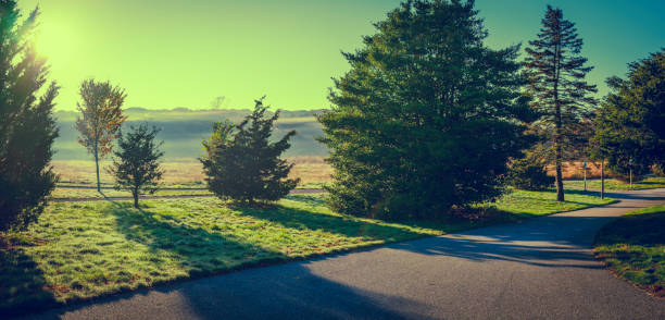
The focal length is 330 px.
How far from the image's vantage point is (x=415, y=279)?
7.29m

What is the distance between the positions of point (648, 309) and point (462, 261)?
3.73 meters

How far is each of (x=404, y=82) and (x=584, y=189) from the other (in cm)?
3306

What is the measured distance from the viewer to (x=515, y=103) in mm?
17578

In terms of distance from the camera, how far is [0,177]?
8.08 meters

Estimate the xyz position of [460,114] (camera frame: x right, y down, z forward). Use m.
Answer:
(6.64, -2.35, 17.12)

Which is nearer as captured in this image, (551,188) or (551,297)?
(551,297)

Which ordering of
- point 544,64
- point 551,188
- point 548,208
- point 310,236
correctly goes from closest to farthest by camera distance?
point 310,236 < point 548,208 < point 544,64 < point 551,188

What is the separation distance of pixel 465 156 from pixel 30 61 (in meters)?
16.4

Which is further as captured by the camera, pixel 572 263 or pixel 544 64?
pixel 544 64

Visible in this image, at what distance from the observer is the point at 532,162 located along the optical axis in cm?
2930

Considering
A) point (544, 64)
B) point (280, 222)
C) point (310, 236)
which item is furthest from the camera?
point (544, 64)

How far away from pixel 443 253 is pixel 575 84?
25797 millimetres

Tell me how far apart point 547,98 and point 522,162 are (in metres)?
5.77

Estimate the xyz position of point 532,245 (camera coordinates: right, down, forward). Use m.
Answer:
(6.80, 2.89, 11.16)

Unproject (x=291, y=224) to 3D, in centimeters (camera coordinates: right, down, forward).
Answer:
(-182, 289, 1470)

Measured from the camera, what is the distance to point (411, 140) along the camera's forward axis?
17156 millimetres

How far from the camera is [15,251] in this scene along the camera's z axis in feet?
26.9

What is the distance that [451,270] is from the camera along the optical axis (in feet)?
26.2

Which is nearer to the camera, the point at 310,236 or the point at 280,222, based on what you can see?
the point at 310,236

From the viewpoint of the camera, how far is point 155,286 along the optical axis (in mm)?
6586

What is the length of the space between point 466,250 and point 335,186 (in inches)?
413

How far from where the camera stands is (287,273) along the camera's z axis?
765 centimetres
